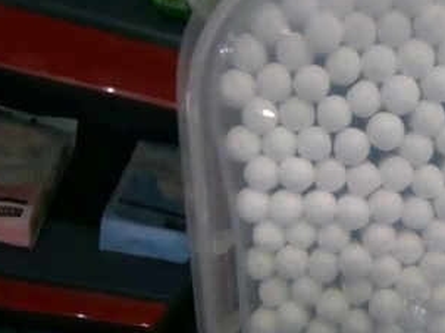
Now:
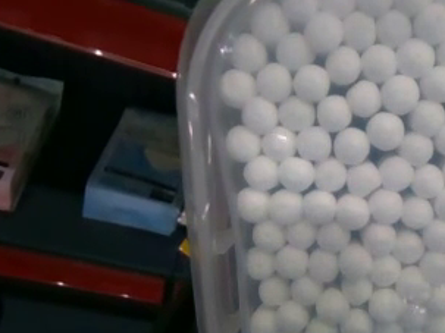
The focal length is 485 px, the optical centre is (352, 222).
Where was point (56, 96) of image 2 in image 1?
[71, 133]
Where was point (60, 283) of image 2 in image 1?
[80, 315]
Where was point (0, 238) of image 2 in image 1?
[21, 274]
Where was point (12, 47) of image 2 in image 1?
[28, 90]
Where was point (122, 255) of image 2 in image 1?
[139, 285]
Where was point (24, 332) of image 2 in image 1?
out of view
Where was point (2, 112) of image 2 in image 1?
[20, 152]
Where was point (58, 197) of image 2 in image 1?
[75, 231]
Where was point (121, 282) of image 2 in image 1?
[138, 311]
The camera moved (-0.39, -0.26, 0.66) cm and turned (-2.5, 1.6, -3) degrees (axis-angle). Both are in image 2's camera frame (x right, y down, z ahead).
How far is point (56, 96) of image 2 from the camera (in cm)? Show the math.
Same point in image 1: (71, 133)
Lens distortion: small
Without the rotation = (71, 133) rotated by (2.5, -1.6, 3) degrees = (56, 94)
Disparity in y = 94 - 96 = -2 px, too small to triangulate
Depth by eye: about 69.0 cm
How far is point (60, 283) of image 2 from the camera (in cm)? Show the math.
Same point in image 1: (80, 315)
Lens distortion: small
Without the rotation = (80, 315) rotated by (2.5, -1.6, 3) degrees = (60, 280)
Disparity in y = 280 - 283 = -3 px, too small to triangulate
Depth by eye: about 62.6 cm
